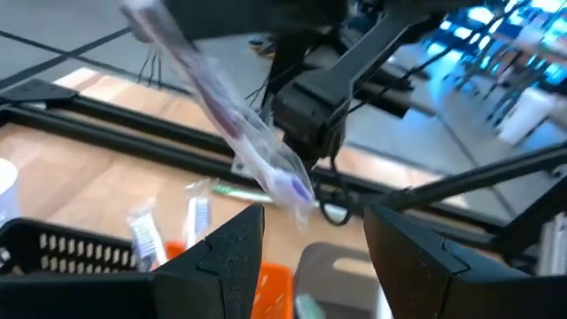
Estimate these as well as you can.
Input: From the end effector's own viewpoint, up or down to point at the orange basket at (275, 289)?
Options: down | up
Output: down
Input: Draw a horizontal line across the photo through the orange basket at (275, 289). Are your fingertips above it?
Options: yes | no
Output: yes
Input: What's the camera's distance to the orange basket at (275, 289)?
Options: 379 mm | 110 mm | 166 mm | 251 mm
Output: 251 mm
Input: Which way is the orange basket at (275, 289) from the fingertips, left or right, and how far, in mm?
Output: Left: 20 mm.
